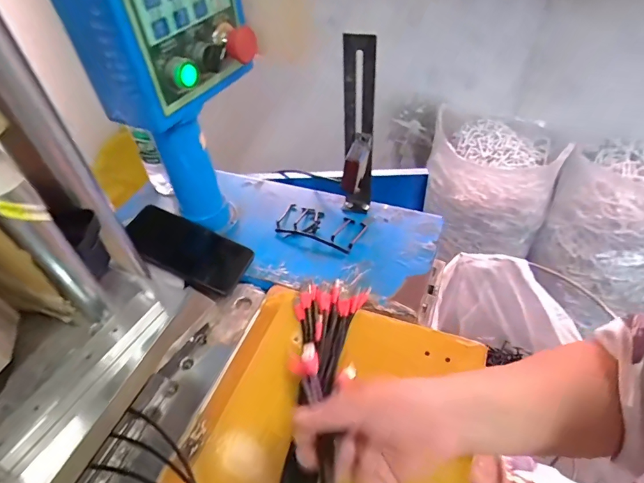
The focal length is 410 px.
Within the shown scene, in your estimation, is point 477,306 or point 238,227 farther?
point 477,306

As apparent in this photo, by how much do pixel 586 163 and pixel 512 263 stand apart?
1.268 ft

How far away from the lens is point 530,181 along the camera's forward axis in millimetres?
997

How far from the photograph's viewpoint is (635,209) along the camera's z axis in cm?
92.7

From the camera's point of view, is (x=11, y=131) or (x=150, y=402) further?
(x=150, y=402)

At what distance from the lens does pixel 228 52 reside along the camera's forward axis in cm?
44.6

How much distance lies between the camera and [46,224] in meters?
0.283

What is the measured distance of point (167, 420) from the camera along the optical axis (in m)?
0.413

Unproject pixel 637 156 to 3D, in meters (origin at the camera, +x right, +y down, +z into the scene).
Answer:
(0.756, -0.203, 0.978)

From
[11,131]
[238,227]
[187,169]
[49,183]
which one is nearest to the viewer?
[11,131]

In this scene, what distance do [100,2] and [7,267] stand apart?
23.3 centimetres

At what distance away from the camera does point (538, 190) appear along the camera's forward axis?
101.9 cm

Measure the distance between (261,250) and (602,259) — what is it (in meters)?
0.896

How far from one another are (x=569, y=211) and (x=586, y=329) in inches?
13.17

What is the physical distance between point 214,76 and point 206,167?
0.387 feet

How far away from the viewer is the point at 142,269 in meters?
0.474

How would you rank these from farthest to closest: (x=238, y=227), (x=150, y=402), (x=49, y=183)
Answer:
(x=238, y=227) > (x=150, y=402) > (x=49, y=183)

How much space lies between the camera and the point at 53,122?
336mm

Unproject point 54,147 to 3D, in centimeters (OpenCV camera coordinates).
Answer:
(-22.4, -7.9, 34.2)

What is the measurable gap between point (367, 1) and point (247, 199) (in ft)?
2.682

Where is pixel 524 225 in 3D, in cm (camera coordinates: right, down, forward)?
(53.5, -4.1, 107.9)

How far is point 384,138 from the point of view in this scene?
142.4 cm

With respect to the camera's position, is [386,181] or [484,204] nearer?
[386,181]
